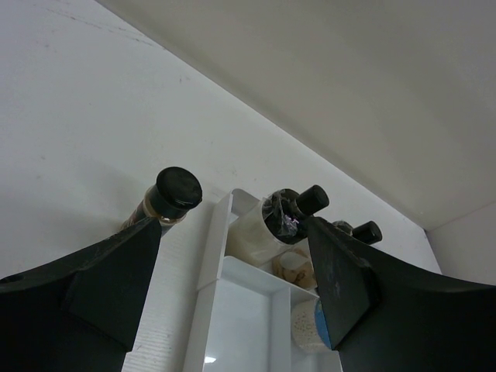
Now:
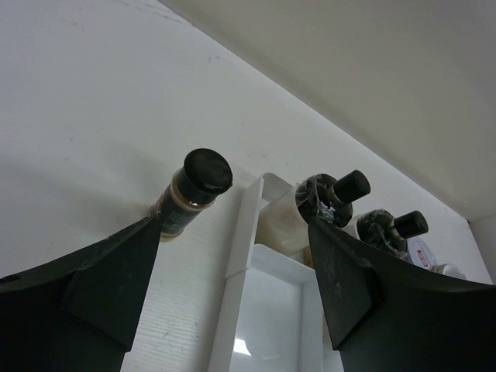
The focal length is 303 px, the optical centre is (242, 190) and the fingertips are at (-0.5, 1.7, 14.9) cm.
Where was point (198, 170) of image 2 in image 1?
[170, 187]
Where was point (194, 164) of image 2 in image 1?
[166, 182]
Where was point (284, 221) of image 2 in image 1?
[252, 233]
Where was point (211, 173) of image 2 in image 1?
[182, 189]
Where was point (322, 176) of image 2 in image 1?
[286, 190]
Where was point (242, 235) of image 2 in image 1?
[212, 248]
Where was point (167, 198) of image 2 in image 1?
[140, 213]
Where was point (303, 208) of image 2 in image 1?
[269, 220]
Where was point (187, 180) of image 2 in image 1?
[160, 196]
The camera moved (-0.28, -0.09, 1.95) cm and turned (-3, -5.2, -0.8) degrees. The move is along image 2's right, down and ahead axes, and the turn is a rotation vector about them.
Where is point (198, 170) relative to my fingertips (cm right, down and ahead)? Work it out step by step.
Same point in image 1: (170, 187)
Lens distortion: small
Corrected for the turn = (170, 187) rotated by (3, 5.2, 0.8) degrees = (199, 170)
Shift in x = 199 − 198 = 1 px, too small to triangulate
Estimated depth ≈ 22.6 cm
Right of the camera = (x − centre x) × depth ÷ focal length = (198 − 242) × 22.6 ÷ 303 = -3.3 cm
Down from the camera = (y − centre y) × depth ÷ focal length = (170 − 190) × 22.6 ÷ 303 = -1.5 cm
Offset = (right, down, depth) − fingertips = (-3.3, -1.5, 22.6) − (-0.5, 1.7, 14.9) = (-2.8, -3.2, 7.7) cm
Between the fingers? no
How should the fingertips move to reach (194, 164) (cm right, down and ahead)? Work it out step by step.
Same point in image 1: (166, 182)
Lens distortion: small
Corrected for the turn = (166, 182) rotated by (3, 5.2, 0.8) degrees = (195, 166)
Shift in y = 166 − 164 = 2 px, too small to triangulate
Estimated depth ≈ 22.7 cm
Right of the camera = (x − centre x) × depth ÷ focal length = (194 − 242) × 22.7 ÷ 303 = -3.6 cm
Down from the camera = (y − centre y) × depth ÷ focal length = (164 − 190) × 22.7 ÷ 303 = -1.9 cm
Offset = (right, down, depth) − fingertips = (-3.6, -1.9, 22.7) − (-0.5, 1.7, 14.9) = (-3.1, -3.6, 7.8) cm
Between the fingers? no
